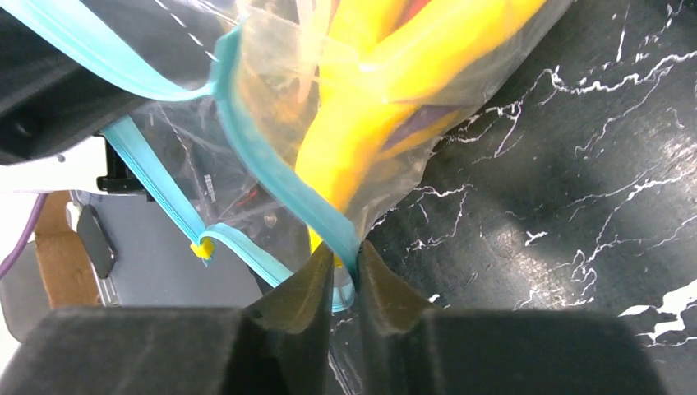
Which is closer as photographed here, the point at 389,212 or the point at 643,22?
the point at 643,22

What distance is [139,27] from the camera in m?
0.102

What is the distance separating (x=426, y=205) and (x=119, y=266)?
2.038 ft

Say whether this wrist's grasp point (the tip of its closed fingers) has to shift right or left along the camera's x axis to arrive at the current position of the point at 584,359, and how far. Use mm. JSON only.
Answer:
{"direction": "right", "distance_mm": 22}

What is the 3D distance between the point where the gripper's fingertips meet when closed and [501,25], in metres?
0.122

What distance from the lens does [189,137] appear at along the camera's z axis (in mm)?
336

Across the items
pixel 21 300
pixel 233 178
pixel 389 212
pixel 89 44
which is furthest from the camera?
pixel 21 300

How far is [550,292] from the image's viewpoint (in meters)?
0.239

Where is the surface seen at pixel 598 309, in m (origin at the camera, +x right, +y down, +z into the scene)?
(0.159, 0.068, 0.224)

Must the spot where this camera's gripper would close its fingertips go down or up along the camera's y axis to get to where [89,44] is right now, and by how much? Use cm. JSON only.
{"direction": "up", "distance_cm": 5.5}

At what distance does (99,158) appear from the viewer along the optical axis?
0.296m

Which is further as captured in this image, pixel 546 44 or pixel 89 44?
pixel 546 44

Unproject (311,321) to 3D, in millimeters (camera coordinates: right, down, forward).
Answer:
(-7, 23, 68)

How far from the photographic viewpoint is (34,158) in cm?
12.3

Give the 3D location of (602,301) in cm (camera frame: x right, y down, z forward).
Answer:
(16.0, 6.3, 22.2)

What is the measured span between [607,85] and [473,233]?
0.126 metres

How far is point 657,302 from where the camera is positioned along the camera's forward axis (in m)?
0.207

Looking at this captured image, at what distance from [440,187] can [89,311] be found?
268mm

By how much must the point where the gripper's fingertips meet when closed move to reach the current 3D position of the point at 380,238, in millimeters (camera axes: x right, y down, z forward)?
(29, 14, 168)

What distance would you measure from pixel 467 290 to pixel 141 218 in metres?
0.541

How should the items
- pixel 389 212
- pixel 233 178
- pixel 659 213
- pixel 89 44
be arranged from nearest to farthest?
pixel 89 44
pixel 659 213
pixel 389 212
pixel 233 178

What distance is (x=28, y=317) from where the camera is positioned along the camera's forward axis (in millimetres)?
1043

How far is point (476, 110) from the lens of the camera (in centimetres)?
26.1

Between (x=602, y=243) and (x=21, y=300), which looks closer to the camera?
(x=602, y=243)

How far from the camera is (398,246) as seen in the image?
30.8cm

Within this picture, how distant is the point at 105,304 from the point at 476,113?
75.8cm

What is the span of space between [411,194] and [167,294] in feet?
1.466
